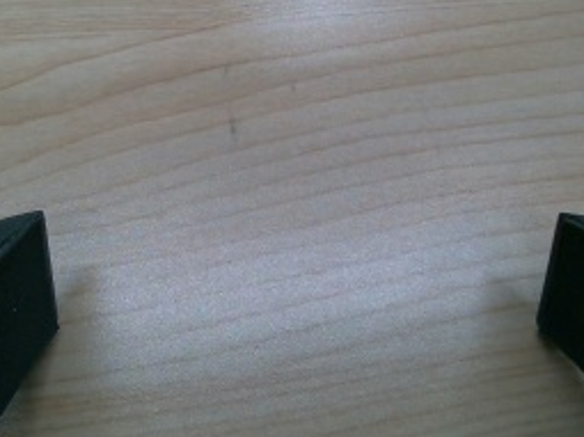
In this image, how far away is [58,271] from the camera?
9.8 cm

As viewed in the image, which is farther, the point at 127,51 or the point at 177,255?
the point at 127,51

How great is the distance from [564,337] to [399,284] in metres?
0.029

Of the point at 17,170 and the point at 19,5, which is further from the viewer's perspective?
the point at 19,5

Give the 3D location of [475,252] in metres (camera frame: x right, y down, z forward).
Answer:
(0.038, 0.007, 0.107)

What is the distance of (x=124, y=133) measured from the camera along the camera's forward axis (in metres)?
0.112

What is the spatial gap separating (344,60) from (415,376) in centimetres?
7.6

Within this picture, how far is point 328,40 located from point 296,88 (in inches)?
0.71

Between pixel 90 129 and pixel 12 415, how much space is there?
0.204 ft

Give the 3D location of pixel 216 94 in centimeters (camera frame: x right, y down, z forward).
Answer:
(-1.9, -3.0, 11.9)

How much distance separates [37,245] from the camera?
0.251ft

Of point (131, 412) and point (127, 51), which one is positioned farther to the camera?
point (127, 51)

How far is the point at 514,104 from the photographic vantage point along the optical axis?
124 millimetres

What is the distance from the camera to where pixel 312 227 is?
106 mm

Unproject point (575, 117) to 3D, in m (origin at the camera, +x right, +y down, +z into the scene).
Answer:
(0.067, -0.024, 0.123)

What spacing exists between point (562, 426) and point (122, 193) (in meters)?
0.096

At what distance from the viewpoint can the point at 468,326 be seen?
0.100 m

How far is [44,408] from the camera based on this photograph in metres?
0.088

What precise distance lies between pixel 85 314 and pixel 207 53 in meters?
0.070

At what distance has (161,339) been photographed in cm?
9.4

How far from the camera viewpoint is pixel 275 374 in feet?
0.306
